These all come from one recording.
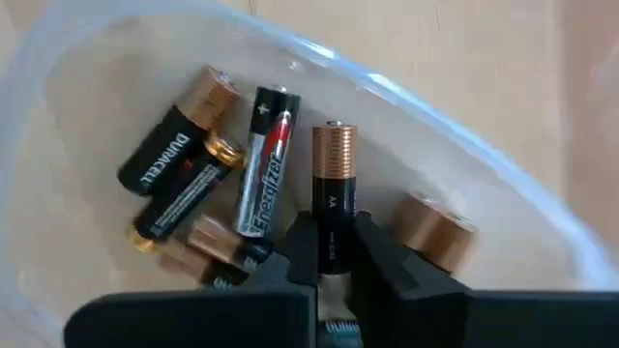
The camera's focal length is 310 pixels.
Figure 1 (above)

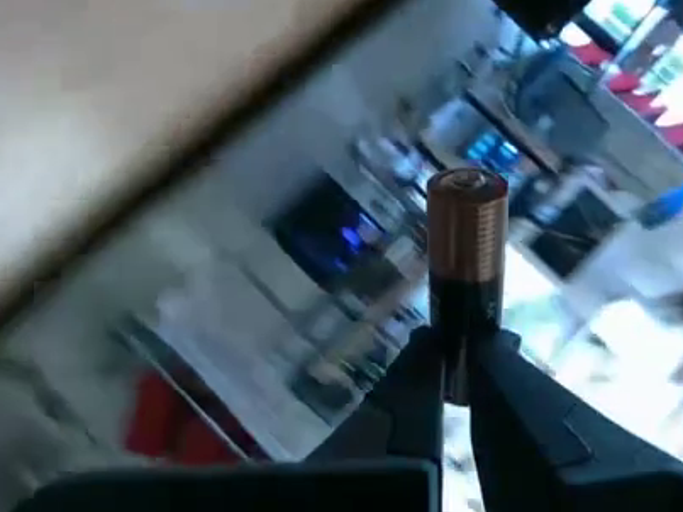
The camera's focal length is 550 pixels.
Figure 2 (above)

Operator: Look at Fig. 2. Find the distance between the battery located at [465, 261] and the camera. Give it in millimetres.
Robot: 97
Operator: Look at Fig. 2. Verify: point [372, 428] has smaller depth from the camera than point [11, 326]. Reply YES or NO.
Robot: YES
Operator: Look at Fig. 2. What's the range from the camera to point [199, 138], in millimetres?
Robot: 455
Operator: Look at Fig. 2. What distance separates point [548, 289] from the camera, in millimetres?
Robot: 4000
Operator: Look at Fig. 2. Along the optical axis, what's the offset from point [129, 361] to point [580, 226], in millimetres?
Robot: 595
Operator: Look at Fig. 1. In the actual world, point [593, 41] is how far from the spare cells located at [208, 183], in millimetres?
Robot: 134
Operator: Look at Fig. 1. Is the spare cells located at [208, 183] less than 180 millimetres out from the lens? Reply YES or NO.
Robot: YES
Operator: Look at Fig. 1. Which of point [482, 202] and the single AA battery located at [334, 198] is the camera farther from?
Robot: point [482, 202]
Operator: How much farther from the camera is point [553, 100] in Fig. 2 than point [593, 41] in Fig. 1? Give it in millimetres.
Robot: 3626
